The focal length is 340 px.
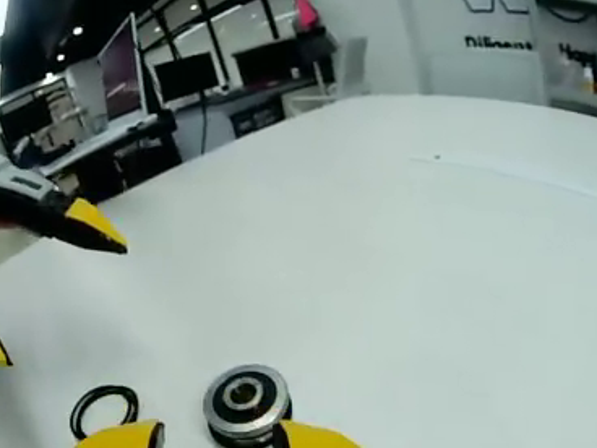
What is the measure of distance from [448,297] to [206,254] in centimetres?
21.3

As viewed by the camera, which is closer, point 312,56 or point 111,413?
point 111,413

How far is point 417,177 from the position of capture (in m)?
0.398

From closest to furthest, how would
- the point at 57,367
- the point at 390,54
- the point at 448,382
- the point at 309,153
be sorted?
the point at 448,382 → the point at 57,367 → the point at 309,153 → the point at 390,54

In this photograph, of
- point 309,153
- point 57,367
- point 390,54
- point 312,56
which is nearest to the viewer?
point 57,367

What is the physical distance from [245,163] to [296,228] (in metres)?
0.275

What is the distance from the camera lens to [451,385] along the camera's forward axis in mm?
153

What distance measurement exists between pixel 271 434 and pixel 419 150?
452mm

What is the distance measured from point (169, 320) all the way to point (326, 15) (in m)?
2.468

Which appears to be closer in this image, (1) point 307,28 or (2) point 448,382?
(2) point 448,382

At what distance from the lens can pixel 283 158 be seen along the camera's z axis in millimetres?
551

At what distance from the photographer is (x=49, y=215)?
175 millimetres

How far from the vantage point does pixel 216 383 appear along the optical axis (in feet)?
0.503

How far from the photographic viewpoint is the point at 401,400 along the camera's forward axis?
15.1 centimetres

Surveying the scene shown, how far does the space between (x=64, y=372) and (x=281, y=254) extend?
200 millimetres

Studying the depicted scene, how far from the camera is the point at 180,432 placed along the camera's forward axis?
146 mm

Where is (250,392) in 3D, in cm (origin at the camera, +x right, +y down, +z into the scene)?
(-2.0, 7.9, 14.8)

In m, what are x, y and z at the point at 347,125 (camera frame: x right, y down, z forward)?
(0.110, -0.206, 0.703)

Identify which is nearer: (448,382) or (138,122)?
(448,382)

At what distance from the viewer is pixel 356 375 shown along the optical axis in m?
0.171

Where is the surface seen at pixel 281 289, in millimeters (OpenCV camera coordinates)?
(-12, 48, 247)

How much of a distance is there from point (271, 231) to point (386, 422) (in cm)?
22.2

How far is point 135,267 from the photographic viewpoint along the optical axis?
12.23 inches
